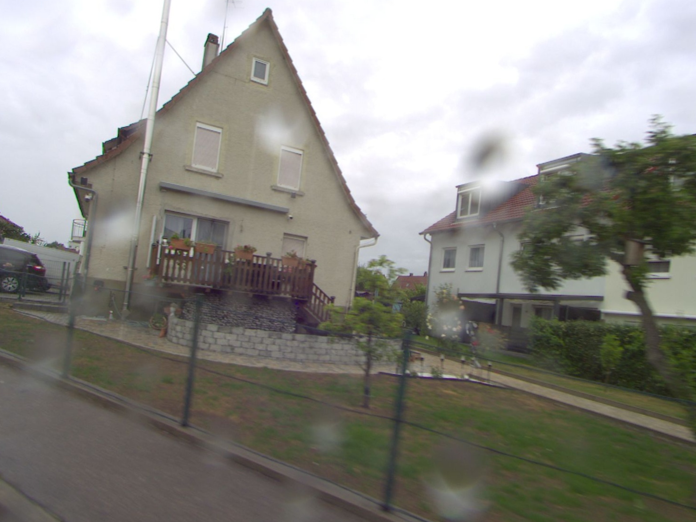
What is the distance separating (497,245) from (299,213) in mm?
11015

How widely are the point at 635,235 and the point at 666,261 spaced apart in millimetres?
1099

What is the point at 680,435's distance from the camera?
7.52 meters

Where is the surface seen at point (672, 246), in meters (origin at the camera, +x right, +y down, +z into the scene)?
(3.40, -0.14, 5.04)

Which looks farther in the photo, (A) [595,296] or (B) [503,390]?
(A) [595,296]

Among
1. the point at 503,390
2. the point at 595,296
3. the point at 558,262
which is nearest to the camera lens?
the point at 558,262

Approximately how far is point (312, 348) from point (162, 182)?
6.91m

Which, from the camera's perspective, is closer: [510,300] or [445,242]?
[510,300]

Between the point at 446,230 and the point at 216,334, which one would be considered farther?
the point at 446,230

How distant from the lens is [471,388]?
9.15 metres

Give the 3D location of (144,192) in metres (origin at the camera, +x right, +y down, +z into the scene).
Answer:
(-5.68, -1.84, 12.79)

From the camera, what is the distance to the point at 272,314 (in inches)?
490

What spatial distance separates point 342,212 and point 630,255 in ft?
37.8

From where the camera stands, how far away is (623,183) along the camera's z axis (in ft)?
15.9

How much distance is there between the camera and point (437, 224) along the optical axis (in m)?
26.7

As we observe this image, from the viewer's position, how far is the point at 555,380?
12069 millimetres

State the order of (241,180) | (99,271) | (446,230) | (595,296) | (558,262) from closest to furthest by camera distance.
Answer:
(558,262)
(99,271)
(241,180)
(595,296)
(446,230)

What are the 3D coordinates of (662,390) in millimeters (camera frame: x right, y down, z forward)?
(7868, 3140, 11884)

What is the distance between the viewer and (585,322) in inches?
545

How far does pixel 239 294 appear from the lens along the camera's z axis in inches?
500

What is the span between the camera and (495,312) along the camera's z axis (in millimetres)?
21371

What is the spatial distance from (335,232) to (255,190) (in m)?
3.05

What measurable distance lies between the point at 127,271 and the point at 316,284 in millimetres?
5888
